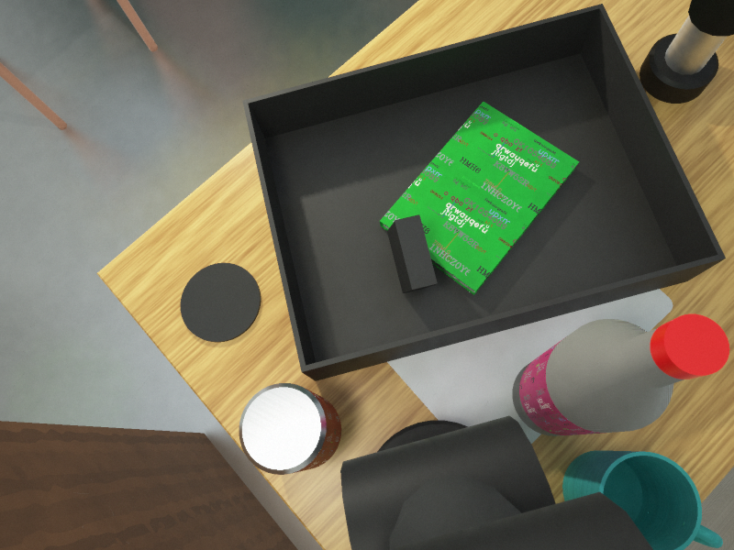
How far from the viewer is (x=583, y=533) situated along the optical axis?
199 mm

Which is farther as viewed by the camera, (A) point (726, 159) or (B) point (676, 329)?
(A) point (726, 159)

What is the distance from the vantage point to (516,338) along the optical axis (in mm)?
576

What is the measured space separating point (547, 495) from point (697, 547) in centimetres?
101.8

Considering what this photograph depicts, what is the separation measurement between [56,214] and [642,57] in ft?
5.251

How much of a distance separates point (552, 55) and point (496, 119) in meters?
0.111

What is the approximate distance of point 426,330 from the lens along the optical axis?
1.915 feet

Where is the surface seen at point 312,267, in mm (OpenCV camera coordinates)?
(-60, -9, 615)

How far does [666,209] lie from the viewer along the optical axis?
0.573 metres

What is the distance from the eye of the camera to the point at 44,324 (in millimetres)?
1560

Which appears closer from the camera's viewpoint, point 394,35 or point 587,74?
point 587,74

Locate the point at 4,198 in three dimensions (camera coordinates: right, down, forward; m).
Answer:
(-1.097, -0.232, 1.689)

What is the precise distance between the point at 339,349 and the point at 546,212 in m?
0.270

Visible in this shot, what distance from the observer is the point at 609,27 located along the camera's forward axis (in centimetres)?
58.9

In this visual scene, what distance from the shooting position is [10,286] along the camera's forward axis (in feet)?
5.256

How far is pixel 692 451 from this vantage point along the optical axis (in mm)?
532

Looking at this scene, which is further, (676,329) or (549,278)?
(549,278)

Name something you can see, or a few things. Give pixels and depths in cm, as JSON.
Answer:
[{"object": "coaster", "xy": [220, 302], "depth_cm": 61.0}, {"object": "book", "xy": [482, 194], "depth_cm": 60.7}, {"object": "can", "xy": [289, 429], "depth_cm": 46.1}, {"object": "mug", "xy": [644, 495], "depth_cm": 51.7}]
